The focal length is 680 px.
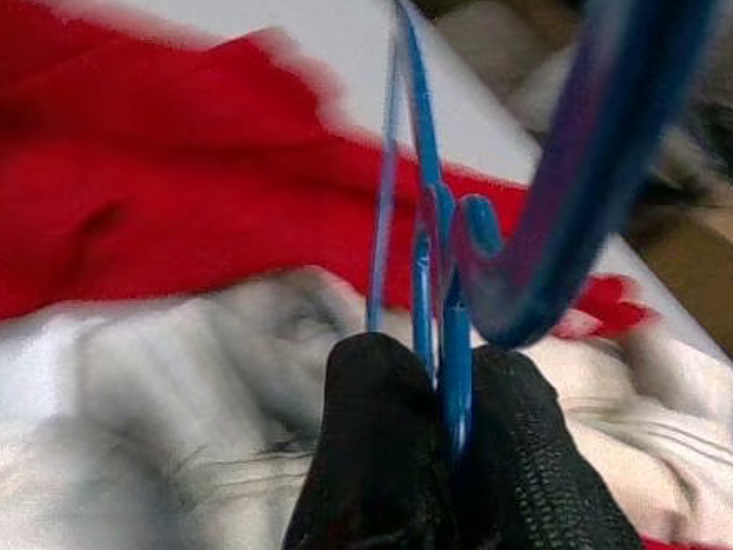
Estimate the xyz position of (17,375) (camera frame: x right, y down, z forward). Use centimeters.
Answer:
(-15.1, 4.4, 29.4)

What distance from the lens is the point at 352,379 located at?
0.08 metres

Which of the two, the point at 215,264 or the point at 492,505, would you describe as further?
the point at 215,264

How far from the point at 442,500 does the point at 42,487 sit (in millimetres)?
242

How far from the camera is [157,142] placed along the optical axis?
14.47 inches

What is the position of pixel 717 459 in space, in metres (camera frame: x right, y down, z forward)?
(0.169, 0.089, 0.317)

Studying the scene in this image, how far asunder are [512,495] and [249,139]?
0.35 m

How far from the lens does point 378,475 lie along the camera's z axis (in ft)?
0.20

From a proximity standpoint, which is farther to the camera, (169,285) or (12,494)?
(169,285)

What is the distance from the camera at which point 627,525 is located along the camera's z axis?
0.06m

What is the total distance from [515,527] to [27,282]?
0.28m

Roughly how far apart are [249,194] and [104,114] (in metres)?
0.09

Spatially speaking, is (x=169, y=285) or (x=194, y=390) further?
(x=169, y=285)

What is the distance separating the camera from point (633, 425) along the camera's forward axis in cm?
33.8

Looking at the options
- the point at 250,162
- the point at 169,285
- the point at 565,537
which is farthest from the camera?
the point at 250,162

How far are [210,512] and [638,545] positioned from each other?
0.552 ft

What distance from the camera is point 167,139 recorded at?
1.219 feet

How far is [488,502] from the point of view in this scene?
0.06 meters

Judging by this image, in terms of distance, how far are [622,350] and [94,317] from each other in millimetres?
313

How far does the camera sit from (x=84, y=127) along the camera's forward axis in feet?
1.13

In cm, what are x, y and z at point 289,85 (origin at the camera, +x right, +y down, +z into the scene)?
(-5.0, -12.1, 44.1)

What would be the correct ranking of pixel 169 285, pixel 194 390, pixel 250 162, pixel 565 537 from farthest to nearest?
pixel 250 162 → pixel 169 285 → pixel 194 390 → pixel 565 537

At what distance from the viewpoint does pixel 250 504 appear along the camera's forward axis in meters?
0.21
